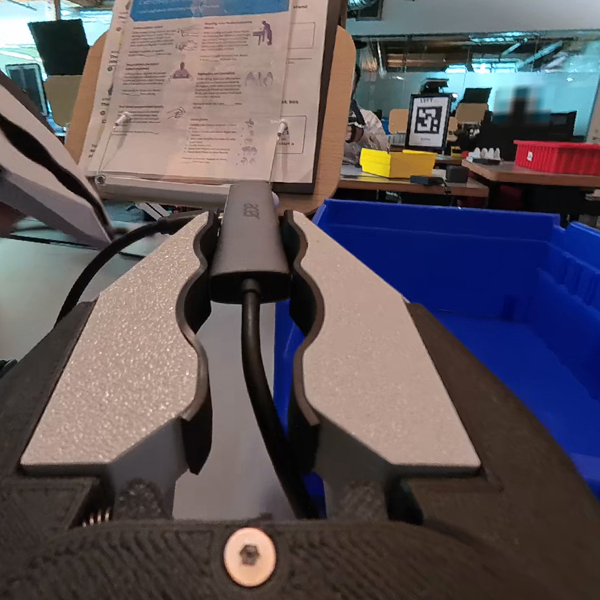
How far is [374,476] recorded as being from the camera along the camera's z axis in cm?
6.9

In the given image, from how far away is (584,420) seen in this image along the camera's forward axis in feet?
0.996

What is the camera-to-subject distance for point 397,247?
0.440 meters

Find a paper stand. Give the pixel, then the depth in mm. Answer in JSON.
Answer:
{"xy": [214, 50], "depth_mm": 487}

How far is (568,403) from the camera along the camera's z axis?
32.0 centimetres

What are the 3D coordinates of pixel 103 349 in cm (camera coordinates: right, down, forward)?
(-3.7, 0.9, 7.9)

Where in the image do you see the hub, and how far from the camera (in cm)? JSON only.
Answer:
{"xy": [250, 240], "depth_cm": 12.3}

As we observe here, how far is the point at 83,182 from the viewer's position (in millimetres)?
217

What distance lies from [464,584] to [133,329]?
0.210 feet

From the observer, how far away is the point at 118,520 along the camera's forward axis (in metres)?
0.055

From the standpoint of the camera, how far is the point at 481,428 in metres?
0.075

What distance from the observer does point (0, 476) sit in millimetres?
59

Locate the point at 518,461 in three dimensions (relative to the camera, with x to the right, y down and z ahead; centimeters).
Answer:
(3.1, 2.3, 7.1)
